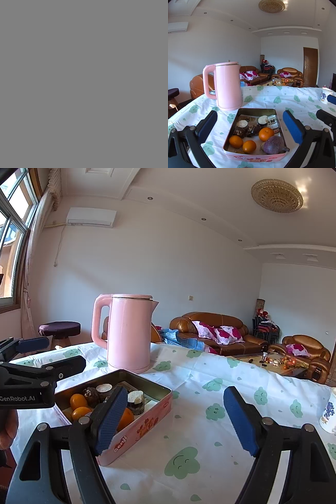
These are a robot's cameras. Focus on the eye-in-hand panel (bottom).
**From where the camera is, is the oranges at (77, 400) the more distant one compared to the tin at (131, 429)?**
Yes

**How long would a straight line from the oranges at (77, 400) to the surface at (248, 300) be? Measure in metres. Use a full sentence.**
A straight line from the oranges at (77, 400) to the surface at (248, 300) would be 4.52 m long.

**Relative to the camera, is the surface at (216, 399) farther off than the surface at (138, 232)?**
No

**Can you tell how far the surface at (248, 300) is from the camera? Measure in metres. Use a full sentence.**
The distance from the camera to the surface at (248, 300) comes out to 3.92 m.

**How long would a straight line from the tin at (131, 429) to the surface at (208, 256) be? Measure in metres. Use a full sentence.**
A string stretched from the tin at (131, 429) to the surface at (208, 256) would measure 3.51 m.

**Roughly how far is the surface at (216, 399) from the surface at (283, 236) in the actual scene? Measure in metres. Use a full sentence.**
The segment joining the surface at (216, 399) and the surface at (283, 236) has a length of 3.82 m.

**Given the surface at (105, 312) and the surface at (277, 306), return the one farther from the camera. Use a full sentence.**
Between the surface at (105, 312) and the surface at (277, 306), the one lying at greater depth is the surface at (277, 306).

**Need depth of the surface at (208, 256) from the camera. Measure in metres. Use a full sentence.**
Seen from the camera, the surface at (208, 256) lies at a depth of 3.04 m.

